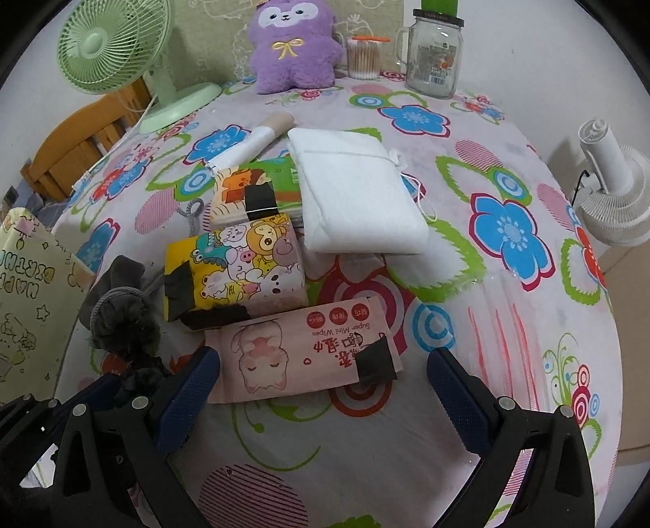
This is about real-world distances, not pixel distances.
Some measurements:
How far is point (403, 266) away from point (376, 123)?
Answer:
17.6 cm
Can you measure point (246, 294) to point (398, 381)?
Answer:
8.1 cm
Now find how far point (287, 252) is from point (365, 442).
Answer:
9.7 cm
Tell me the distance from the viewpoint to point (398, 381).
Answer:
10.7 cm
From the camera, how far is point (246, 294)?
Answer:
10.9 cm
What distance is point (301, 345) from the camera at?
Answer:
11.0 cm
